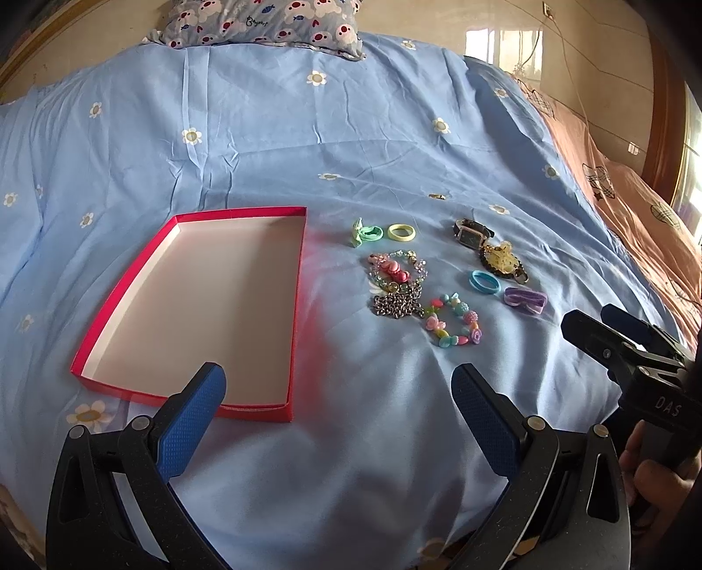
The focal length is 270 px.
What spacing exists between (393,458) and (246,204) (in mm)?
415

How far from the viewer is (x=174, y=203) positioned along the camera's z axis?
46.5 cm

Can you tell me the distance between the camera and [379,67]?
52.1 centimetres

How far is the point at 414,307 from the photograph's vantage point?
254 millimetres

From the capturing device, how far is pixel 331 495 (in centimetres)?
12.7

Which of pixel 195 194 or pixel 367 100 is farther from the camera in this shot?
pixel 367 100

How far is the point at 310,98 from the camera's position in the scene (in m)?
0.524

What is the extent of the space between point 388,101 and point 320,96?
6.64 inches

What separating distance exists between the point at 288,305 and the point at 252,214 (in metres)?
0.183

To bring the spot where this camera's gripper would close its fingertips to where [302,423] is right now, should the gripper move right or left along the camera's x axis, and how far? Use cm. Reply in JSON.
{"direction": "left", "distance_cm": 2.5}

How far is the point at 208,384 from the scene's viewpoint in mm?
89

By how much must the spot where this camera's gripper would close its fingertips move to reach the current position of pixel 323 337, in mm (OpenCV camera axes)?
(-13, 6, 93)

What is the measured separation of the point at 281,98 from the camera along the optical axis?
51.0 cm

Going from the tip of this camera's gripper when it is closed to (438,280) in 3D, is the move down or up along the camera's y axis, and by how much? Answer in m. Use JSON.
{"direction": "up", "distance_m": 0.043}

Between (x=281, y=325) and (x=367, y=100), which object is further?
(x=367, y=100)

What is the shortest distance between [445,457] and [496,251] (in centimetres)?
25.1

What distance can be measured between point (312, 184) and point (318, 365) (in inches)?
14.51

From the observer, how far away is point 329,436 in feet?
0.518

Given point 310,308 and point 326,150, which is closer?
point 310,308

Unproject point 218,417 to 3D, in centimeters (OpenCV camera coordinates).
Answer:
(-8.7, 9.3, 16.6)

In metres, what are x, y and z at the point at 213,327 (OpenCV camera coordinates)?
(-0.119, 0.037, 0.236)

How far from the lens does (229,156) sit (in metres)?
0.508

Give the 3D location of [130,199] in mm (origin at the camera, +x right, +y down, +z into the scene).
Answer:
(-469, -200, 451)

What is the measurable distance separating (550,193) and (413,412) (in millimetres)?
667

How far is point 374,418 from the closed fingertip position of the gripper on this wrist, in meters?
0.068

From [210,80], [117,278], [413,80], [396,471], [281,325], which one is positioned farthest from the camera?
[413,80]

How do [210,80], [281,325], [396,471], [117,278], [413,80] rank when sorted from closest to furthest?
[396,471] < [281,325] < [117,278] < [210,80] < [413,80]
